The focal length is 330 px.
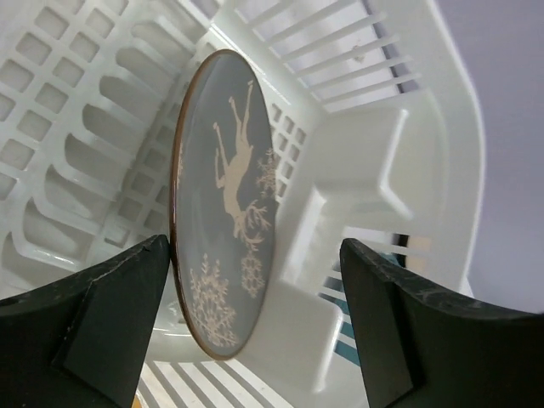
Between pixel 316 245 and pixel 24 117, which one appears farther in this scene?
pixel 316 245

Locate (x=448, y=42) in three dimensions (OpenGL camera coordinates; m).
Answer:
(0.140, 0.125, -0.252)

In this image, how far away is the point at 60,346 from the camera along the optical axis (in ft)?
0.243

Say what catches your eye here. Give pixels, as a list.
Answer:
- grey patterned plate [225,195]

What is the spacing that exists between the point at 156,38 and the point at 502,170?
59.8cm

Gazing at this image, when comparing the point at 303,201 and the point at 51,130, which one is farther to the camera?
the point at 303,201

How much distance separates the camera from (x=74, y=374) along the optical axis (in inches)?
3.12

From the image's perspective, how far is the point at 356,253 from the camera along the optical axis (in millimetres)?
124

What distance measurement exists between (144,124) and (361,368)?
0.231 m

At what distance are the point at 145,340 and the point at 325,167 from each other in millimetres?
274

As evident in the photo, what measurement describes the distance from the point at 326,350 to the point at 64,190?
233 mm

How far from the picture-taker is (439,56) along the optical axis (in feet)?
0.863

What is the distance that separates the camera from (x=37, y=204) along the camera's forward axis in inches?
8.70

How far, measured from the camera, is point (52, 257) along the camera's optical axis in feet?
0.749

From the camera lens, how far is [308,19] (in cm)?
26.9

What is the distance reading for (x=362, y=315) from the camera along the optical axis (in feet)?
0.384

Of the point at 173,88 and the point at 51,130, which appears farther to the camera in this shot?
the point at 173,88

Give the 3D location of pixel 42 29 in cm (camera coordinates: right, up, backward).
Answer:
(-14.7, 11.7, -21.7)
